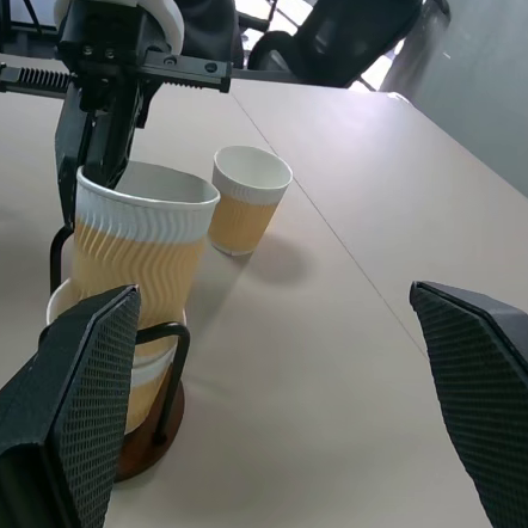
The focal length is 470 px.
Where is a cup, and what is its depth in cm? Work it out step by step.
Position in the image: (234, 222)
Opposite edges: (247, 253), (254, 148)
Apparent size = √((254 - 247)² + (253 - 148)²) = 105 px
Physical size ≈ 9.8 cm
Depth = focal length × physical size / apparent size = 470 × 9.8 / 105 = 43.9 cm
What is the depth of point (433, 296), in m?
0.097
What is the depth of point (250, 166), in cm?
44.4
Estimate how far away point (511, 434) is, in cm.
6.9
